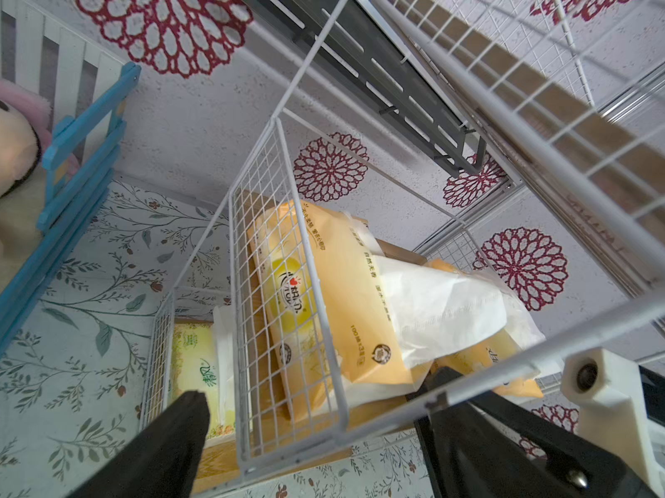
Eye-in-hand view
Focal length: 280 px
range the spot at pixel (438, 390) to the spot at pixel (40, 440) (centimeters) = 37.5
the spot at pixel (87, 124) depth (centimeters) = 23.3
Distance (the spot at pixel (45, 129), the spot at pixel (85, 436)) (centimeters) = 31.7
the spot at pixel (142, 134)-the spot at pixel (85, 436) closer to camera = spot at pixel (85, 436)
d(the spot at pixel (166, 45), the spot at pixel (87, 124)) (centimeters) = 21.2
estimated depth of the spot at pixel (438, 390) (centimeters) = 7.6
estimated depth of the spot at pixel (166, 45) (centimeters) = 37.2
